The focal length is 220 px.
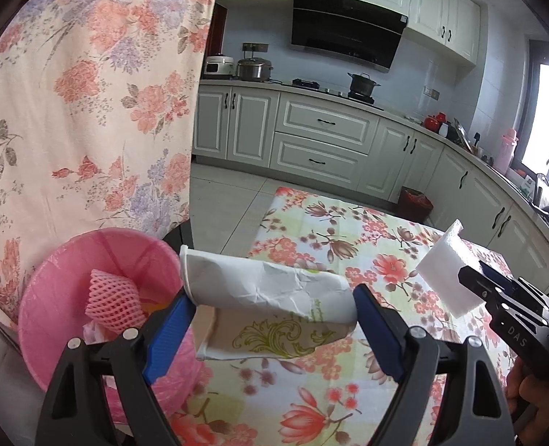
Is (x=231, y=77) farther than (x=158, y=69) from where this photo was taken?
Yes

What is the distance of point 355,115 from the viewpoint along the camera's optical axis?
140.6cm

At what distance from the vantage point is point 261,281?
0.11 metres

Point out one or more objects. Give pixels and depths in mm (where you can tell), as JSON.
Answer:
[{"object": "pink trash bin", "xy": [57, 280]}, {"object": "crushed white paper cup", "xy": [272, 302], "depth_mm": 104}, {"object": "pink foam net", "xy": [112, 298]}]

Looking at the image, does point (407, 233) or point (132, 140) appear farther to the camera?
point (407, 233)

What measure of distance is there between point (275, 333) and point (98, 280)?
0.27 m

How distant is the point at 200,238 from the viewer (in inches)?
48.96

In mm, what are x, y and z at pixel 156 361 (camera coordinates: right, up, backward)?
(-43, -50, -62)

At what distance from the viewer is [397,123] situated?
1.34 metres

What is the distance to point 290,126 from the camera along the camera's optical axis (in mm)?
1574

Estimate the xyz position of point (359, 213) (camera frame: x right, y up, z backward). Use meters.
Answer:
(0.197, 0.022, -0.494)

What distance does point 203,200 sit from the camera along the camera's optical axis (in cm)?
153.7

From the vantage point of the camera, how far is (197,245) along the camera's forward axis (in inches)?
47.02

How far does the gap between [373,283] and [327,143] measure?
1449 mm

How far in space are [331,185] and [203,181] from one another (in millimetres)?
1036

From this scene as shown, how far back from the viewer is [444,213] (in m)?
1.24

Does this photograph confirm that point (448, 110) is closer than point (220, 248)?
No

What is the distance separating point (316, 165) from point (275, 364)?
5.385 ft
